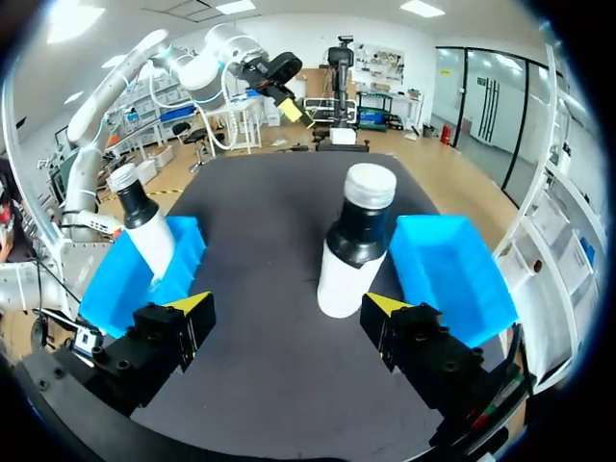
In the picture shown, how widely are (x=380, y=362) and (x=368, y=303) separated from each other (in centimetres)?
18.2

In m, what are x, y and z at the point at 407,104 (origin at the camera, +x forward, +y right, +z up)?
(3.396, 2.425, 2.651)

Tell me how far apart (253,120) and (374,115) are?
228.1 cm

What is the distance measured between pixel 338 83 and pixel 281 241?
7.704 ft

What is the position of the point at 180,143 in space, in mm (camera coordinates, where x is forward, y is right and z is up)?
(3284, -2272, 1592)

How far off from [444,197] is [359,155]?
1.716 m

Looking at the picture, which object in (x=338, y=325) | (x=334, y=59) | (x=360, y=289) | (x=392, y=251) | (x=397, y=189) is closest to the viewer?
(x=360, y=289)

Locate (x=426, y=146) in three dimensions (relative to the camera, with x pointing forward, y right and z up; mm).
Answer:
(2812, 2249, 1360)

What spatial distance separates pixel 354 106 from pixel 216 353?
373.4cm

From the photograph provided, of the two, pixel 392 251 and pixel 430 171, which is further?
pixel 430 171

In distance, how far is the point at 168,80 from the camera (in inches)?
106.54

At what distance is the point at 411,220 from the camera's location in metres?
0.296

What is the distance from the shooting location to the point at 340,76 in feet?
6.067

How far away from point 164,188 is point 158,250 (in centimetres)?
234.9

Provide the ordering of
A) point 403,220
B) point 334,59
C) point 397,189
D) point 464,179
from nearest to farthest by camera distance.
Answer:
point 403,220 < point 397,189 < point 334,59 < point 464,179

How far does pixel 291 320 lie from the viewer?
0.840 feet

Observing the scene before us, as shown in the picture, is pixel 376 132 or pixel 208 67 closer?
pixel 208 67

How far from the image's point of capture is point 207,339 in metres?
0.228

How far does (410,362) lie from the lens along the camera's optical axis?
0.168 feet

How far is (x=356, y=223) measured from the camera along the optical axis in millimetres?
160

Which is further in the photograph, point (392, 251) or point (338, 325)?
point (392, 251)

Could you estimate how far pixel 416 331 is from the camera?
0.196 ft

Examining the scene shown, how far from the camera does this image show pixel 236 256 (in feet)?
1.130
